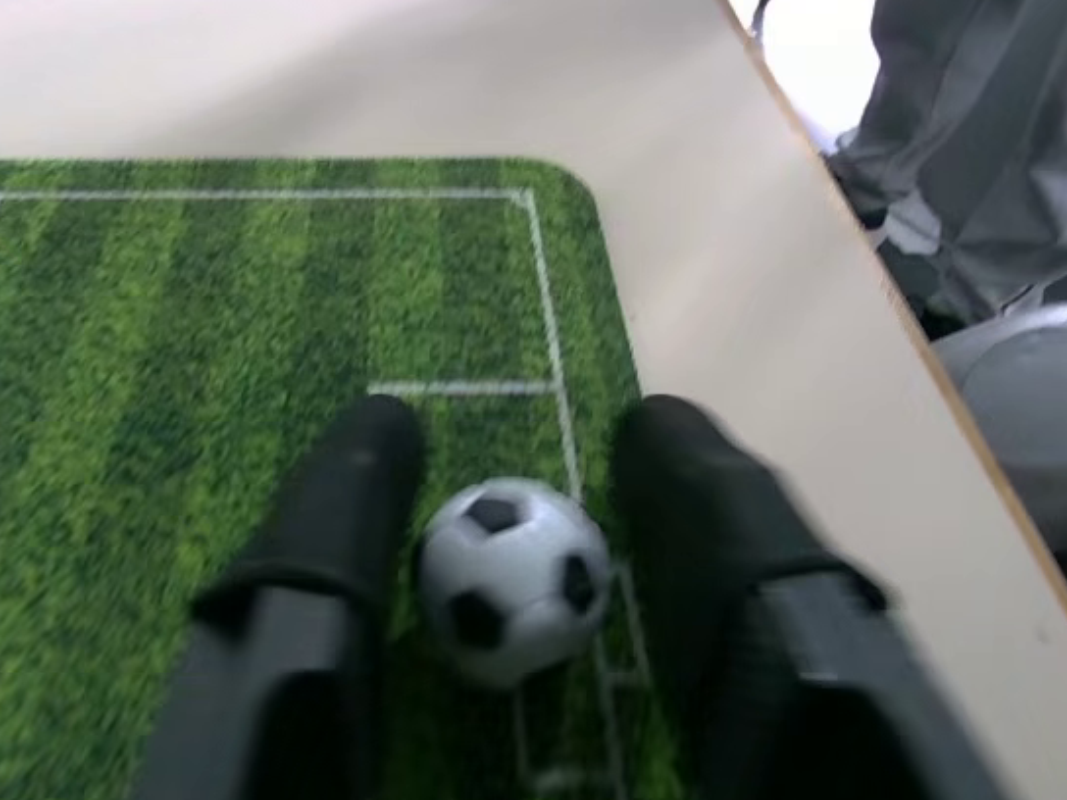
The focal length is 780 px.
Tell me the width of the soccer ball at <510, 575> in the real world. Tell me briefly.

0.8 inches

